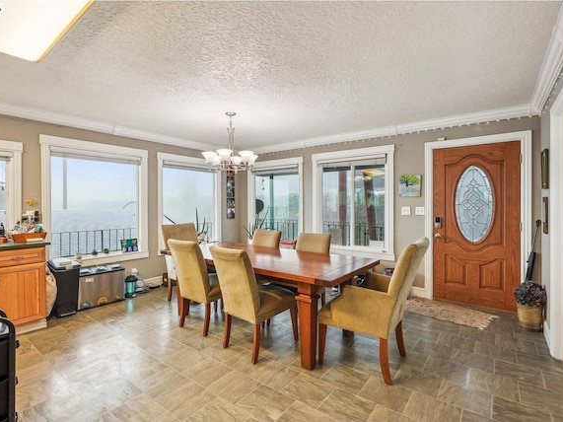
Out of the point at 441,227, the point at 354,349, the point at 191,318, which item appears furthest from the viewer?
the point at 441,227

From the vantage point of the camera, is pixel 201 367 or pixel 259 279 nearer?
pixel 201 367

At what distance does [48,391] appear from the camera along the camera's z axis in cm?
205

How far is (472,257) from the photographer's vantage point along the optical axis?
388cm

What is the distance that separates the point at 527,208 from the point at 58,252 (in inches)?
233

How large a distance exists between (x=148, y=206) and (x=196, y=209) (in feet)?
3.46

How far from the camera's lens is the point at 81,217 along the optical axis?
4156 mm

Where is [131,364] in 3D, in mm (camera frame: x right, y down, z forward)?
(-1230, 1256, 2423)

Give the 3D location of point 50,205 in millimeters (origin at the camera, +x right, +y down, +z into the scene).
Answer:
(-2935, -69, 3731)

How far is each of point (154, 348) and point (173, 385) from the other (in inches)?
25.3

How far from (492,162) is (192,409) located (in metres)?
4.12

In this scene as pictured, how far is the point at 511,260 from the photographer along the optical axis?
12.0ft

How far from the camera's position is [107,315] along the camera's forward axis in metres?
3.50

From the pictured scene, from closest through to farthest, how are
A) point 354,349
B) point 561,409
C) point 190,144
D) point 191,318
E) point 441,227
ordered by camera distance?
point 561,409 < point 354,349 < point 191,318 < point 441,227 < point 190,144

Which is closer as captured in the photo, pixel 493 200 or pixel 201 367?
pixel 201 367

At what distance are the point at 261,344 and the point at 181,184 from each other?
3.45 meters

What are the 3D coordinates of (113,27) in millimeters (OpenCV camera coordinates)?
(-1073, -1175, 1886)

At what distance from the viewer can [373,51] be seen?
2.23 metres

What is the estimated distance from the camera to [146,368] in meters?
2.37

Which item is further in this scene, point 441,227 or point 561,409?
point 441,227

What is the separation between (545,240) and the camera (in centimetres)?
296

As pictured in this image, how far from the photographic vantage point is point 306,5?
1.71 m

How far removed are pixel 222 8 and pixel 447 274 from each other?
13.2 ft
